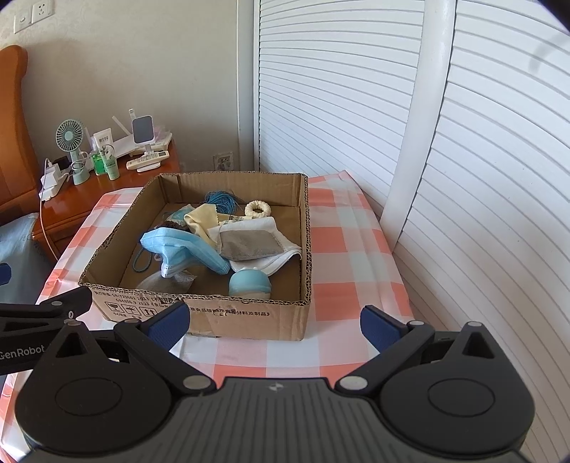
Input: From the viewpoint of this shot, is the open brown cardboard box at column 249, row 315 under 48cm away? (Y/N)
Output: Y
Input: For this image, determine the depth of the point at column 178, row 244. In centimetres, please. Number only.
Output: 26.5
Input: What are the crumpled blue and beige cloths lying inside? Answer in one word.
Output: Box
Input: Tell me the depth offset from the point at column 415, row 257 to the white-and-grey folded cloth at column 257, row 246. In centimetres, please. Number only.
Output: -6.1
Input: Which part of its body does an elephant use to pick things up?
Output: Its trunk
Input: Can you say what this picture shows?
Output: An open cardboard box of crumpled cloths and other small items sits on a pink and white checked cloth, with black gripper parts in front and a wooden desk behind.
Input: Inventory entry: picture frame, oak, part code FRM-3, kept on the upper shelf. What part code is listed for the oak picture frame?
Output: FRM-3
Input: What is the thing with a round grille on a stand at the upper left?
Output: A small fan
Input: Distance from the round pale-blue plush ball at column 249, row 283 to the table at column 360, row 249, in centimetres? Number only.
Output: 19.5
